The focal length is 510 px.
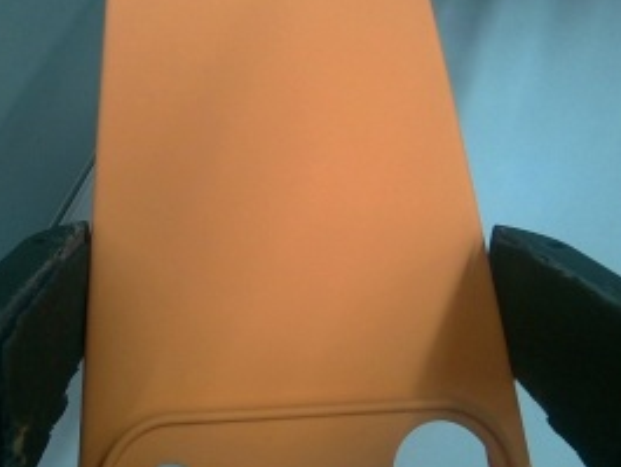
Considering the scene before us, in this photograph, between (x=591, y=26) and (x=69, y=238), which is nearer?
(x=69, y=238)

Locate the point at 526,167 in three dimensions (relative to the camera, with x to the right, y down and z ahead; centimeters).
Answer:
(8.6, -2.7, 21.8)

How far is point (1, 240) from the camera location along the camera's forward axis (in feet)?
0.556

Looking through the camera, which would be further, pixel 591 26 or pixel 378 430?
pixel 591 26

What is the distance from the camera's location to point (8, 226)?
171mm

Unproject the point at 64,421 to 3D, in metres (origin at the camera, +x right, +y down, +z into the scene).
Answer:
(-0.079, 0.061, 0.156)

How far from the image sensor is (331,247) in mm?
87

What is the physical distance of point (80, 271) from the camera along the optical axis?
0.261ft

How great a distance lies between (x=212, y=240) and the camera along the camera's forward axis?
85mm

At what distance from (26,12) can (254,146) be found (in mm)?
177

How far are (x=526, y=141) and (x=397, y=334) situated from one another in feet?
0.542

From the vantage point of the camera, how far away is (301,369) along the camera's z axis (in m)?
0.082

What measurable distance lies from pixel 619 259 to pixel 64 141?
0.219 meters

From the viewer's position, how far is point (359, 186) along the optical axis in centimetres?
9.1

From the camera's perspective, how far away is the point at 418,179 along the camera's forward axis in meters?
0.093

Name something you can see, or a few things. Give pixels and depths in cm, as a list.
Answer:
- orange phone case (287, 207): 8.8 cm
